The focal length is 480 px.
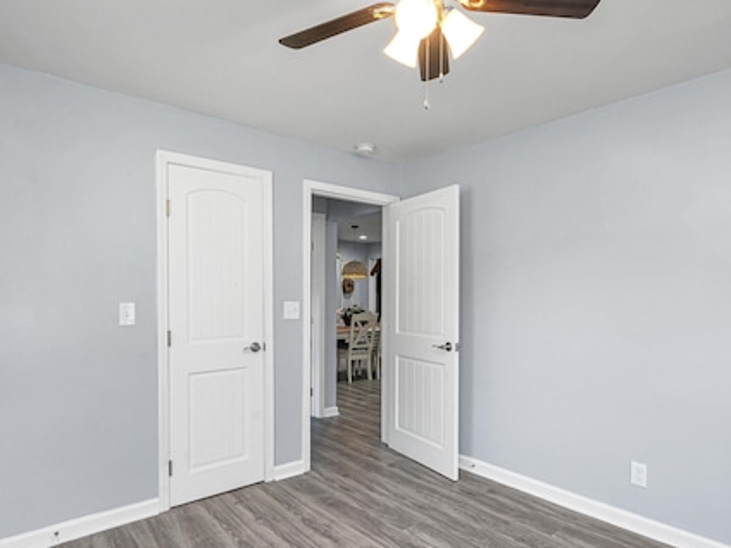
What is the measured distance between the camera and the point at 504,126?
323 centimetres

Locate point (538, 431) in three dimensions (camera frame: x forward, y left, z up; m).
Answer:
(3.16, -1.14, -1.04)

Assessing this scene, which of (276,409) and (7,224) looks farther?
(276,409)

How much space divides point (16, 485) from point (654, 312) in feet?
11.3

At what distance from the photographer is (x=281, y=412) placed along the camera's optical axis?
11.1ft

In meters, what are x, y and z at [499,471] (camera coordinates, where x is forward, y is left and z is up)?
(3.36, -0.93, -1.38)

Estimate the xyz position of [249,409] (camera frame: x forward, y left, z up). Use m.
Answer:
(3.23, 0.79, -0.92)

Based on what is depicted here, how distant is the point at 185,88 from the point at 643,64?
2.38 metres

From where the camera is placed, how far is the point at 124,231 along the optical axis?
2.73m

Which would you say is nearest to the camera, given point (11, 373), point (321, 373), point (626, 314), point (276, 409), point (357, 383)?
point (11, 373)

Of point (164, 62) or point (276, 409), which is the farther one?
point (276, 409)

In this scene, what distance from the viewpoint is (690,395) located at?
252cm

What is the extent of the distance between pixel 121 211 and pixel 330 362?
2.72 metres

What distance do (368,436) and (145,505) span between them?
2.04 meters

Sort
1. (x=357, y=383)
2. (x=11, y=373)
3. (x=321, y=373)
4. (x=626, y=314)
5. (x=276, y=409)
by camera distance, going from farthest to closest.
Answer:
(x=357, y=383)
(x=321, y=373)
(x=276, y=409)
(x=626, y=314)
(x=11, y=373)

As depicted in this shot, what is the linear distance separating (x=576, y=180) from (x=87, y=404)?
124 inches

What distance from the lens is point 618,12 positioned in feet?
6.33

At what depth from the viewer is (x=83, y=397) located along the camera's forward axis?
255 centimetres

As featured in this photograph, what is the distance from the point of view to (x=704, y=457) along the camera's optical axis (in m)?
2.46

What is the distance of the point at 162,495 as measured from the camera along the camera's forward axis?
2814 mm

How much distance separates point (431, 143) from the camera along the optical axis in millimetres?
3609

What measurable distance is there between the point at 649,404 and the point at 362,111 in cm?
236

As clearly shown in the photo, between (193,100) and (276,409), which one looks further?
(276,409)
